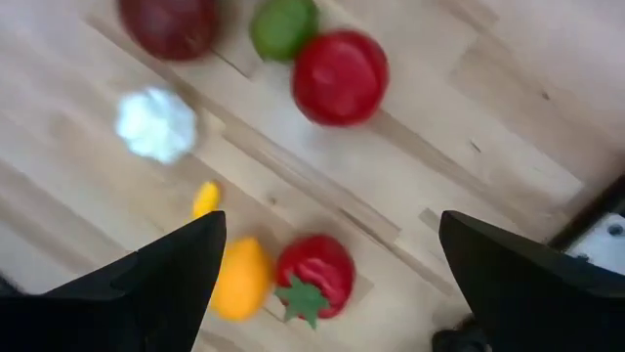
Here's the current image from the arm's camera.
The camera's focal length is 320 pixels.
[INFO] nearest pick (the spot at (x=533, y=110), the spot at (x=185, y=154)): the spot at (x=533, y=110)
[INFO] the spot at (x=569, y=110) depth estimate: 23.3 centimeters
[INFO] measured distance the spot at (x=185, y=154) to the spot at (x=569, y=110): 31.6 centimeters
